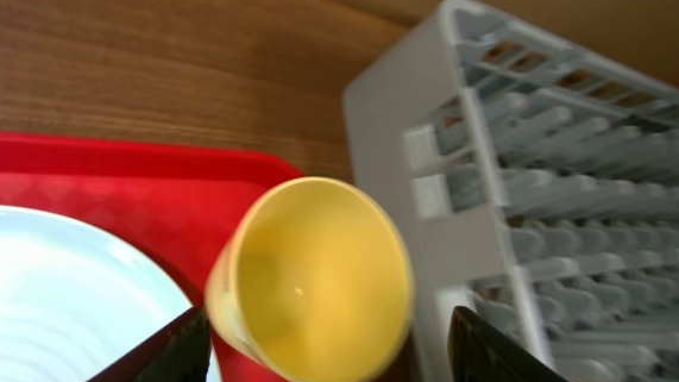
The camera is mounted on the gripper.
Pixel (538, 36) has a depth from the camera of 0.27m.
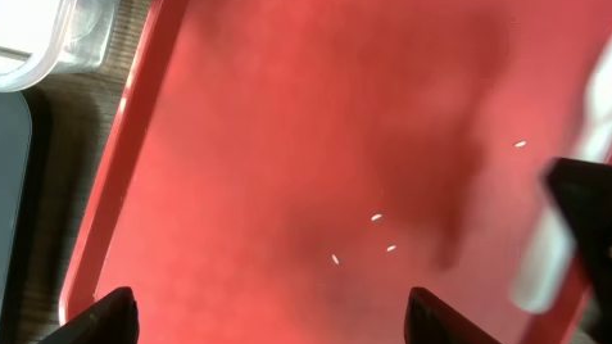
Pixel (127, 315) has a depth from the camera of 0.09m.
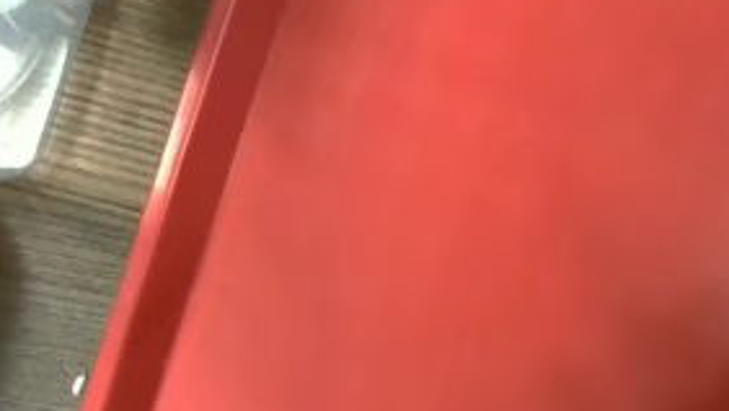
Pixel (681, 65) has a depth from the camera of 0.23m.
